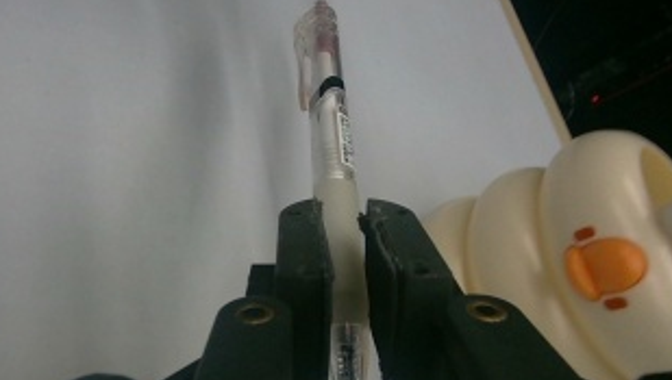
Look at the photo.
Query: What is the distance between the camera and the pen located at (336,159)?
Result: Somewhere near 4.3 inches.
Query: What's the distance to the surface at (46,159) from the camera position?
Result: 5.3 inches from the camera.
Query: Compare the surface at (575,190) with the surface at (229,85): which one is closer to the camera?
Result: The surface at (575,190), I think.
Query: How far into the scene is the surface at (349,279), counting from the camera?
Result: I'd estimate 3.6 inches.
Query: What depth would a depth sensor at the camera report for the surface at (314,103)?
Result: 5.2 inches from the camera.
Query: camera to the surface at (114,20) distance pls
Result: It's roughly 6.8 inches from the lens.
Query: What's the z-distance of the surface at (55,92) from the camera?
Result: I'd estimate 5.8 inches.
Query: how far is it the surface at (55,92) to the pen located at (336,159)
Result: I get 4.0 inches.
